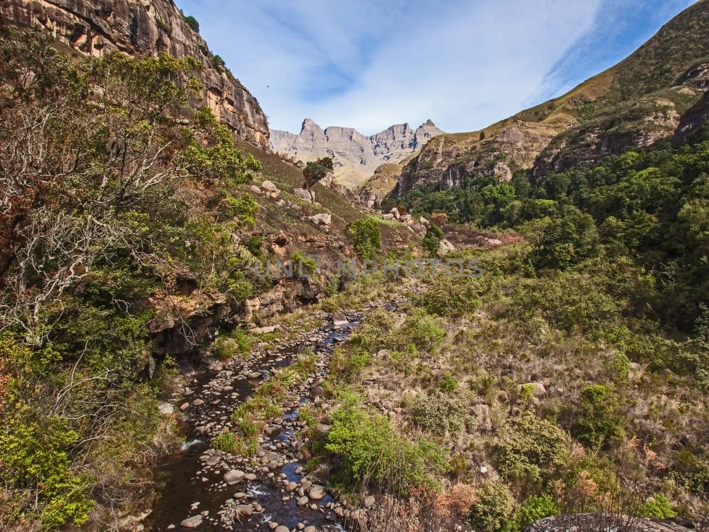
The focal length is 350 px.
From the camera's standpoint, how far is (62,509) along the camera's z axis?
730 centimetres

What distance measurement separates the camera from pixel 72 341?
34.6ft

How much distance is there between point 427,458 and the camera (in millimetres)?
10102

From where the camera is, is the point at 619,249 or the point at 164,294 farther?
the point at 619,249

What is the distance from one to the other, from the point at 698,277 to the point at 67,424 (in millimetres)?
26071

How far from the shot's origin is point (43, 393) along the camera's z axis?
834cm

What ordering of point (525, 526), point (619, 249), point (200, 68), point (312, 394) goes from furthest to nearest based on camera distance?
point (619, 249) > point (312, 394) > point (200, 68) > point (525, 526)

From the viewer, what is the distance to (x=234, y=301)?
21.1 meters

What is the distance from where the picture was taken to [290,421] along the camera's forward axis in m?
13.9

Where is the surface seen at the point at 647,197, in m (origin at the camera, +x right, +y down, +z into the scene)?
(24.33, -5.68, 28.39)

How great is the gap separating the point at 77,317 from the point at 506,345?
17.0m

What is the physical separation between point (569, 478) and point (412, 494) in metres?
4.19

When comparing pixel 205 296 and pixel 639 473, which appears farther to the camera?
pixel 205 296

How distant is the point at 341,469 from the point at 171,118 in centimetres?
1651

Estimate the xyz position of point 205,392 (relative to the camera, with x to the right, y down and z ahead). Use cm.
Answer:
(-663, 562, 1598)

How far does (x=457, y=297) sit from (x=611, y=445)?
1352 centimetres

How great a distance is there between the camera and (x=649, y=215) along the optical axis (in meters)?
25.7

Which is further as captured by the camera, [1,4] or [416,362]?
[1,4]

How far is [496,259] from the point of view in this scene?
35.0 meters

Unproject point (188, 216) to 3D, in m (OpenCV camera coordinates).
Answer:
(-6.73, -2.03, 14.64)

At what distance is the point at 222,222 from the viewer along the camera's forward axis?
2223cm

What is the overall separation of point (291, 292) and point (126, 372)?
55.9ft

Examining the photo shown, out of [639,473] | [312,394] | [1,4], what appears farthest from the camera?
[1,4]
